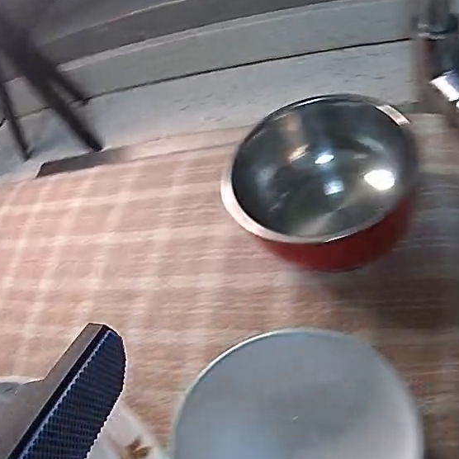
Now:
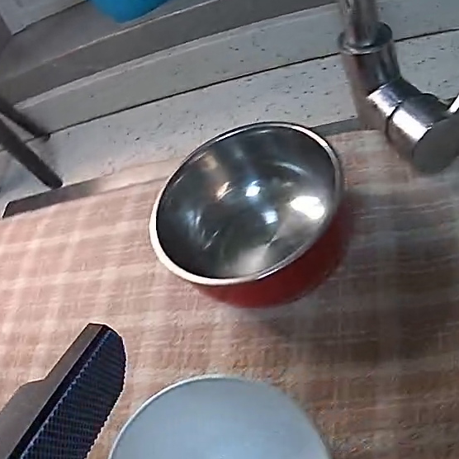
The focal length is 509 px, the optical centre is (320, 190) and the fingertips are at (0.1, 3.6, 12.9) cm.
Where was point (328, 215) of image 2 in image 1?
[401, 187]
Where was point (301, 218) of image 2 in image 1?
[368, 189]
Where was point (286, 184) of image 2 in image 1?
[359, 155]
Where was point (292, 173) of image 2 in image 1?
[364, 146]
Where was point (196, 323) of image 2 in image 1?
[256, 286]
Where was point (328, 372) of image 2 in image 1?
[392, 337]
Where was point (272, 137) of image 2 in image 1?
[350, 109]
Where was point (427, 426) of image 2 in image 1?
out of view
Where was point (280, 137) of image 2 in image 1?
[358, 109]
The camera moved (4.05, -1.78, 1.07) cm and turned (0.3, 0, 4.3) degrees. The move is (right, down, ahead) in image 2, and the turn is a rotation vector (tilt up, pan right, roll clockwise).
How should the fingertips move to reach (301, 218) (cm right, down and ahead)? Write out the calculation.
In image 1: (368, 189)
Lens distortion: small
Without the rotation = (368, 189) rotated by (-0.3, 0, -4.3) degrees = (368, 188)
Shift in x = 368 − 301 = 67 px
Pixels from centre = 368 − 320 = 48 px
Depth = (focal length × move right − pixels from centre × move ahead) ÷ shift = (509 × 4.05 − 48 × 1.07) ÷ 67 = (2061.45 − 51.36) ÷ 67 = 2010.09 ÷ 67 = 30.0 cm
Right of the camera = (x − centre x) × depth ÷ focal length = (301 − 320) × 30.0 ÷ 509 = -1.1 cm
Down from the camera = (y − centre y) × depth ÷ focal length = (218 − 190) × 30.0 ÷ 509 = 1.7 cm
Offset = (right, down, depth) − fingertips = (-1.1, 1.7, 30.0) − (0.1, 3.6, 12.9) = (-1.2, -1.9, 17.1) cm
Between the fingers? no
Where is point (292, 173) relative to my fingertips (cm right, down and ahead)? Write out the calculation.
In image 1: (364, 146)
Lens distortion: small
Without the rotation = (364, 146) rotated by (-0.3, 0, -4.3) degrees = (361, 146)
Shift in x = 361 − 292 = 69 px
Pixels from centre = 361 − 320 = 41 px
Depth = (focal length × move right − pixels from centre × move ahead) ÷ shift = (509 × 4.05 − 41 × 1.07) ÷ 69 = (2061.45 − 43.87) ÷ 69 = 2017.58 ÷ 69 = 29.2 cm
Right of the camera = (x − centre x) × depth ÷ focal length = (292 − 320) × 29.2 ÷ 509 = -1.6 cm
Down from the camera = (y − centre y) × depth ÷ focal length = (173 − 190) × 29.2 ÷ 509 = -1.0 cm
Offset = (right, down, depth) − fingertips = (-1.6, -1.0, 29.2) − (0.1, 3.6, 12.9) = (-1.7, -4.6, 16.3) cm
Between the fingers? no
